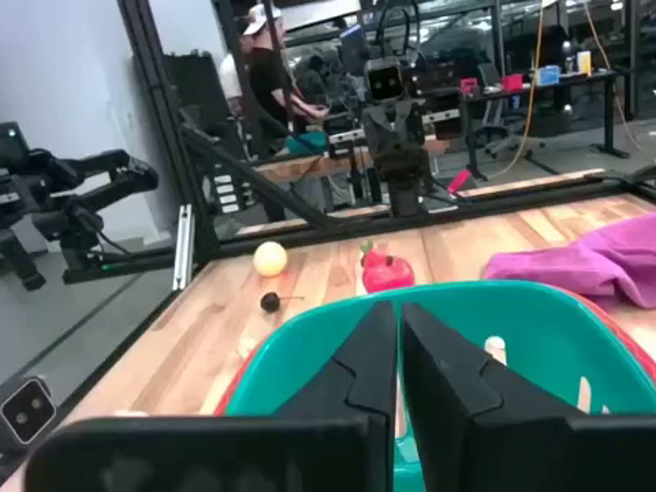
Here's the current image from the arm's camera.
(1) Tell me by how much the point at [541, 131] is farther from the camera than the point at [625, 265]. Report lengths in cm.
Solution: Roughly 405.4 centimetres farther from the camera.
(2) Measure how far the point at [581, 260] and the point at [625, 265] are from each other. Report lengths in cm.
Solution: Straight line: 4.1 centimetres.
(3) Quick one: the point at [254, 357] nearer the lens than the point at [596, 212]?
Solution: yes
(4) Please report the distance between the lens and the point at [41, 69]. Report lengths in cm.
Solution: I'd estimate 398.9 centimetres.
(5) What's the depth of the point at [18, 175] in this frame? Report lengths in cm.
Solution: About 73.5 centimetres.
(6) How far does the point at [581, 260] lie from the point of view of this shot? Report lengths in cm.
Solution: I'd estimate 44.2 centimetres.
(7) Estimate the real-world distance between the point at [541, 131] and the point at [254, 357]. Report lengths in cm.
Solution: 493.5 centimetres
